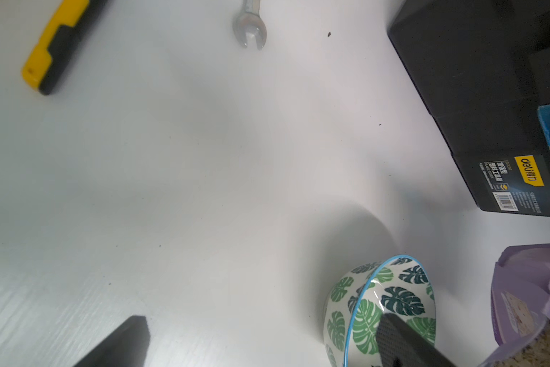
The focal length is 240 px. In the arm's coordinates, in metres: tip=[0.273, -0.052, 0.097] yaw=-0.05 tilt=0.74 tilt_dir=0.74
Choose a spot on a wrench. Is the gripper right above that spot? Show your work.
Wrench: at (248, 22)
Going straight down, the gripper lands at: (195, 269)
Gap right in the picture ≈ 0.038 m
Gap up in the picture ≈ 0.172 m
Picture right, in the arm's axes = (cos(yaw), sin(yaw)) = (cos(-0.05), sin(-0.05)) = (0.999, -0.050)
Picture up, in the arm's axes = (-sin(yaw), cos(yaw)) = (0.050, 0.999)
Move = gap right × picture right + gap up × picture up = 0.038 × (0.999, -0.050) + 0.172 × (0.050, 0.999) = (0.047, 0.170) m
New position = tip + move = (0.273, -0.052) + (0.047, 0.170) = (0.320, 0.118) m
Length of the move = √(0.047² + 0.170²) = 0.176 m
Lined up (within 0.02 m)? 0.176 ≥ 0.02, so no
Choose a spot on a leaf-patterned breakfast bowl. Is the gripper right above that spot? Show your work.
Leaf-patterned breakfast bowl: at (380, 288)
Going straight down, the gripper lands at: (195, 269)
Gap right in the picture ≈ 0.177 m
Gap up in the picture ≈ -0.038 m
Picture right, in the arm's axes = (cos(yaw), sin(yaw)) = (cos(-0.05), sin(-0.05)) = (0.999, -0.050)
Picture up, in the arm's axes = (-sin(yaw), cos(yaw)) = (0.050, 0.999)
Move = gap right × picture right + gap up × picture up = 0.177 × (0.999, -0.050) + (-0.038) × (0.050, 0.999) = (0.175, -0.047) m
New position = tip + move = (0.273, -0.052) + (0.175, -0.047) = (0.448, -0.099) m
Length of the move = √(0.175² + (-0.047)²) = 0.181 m
Lined up (within 0.02 m)? 0.181 ≥ 0.02, so no
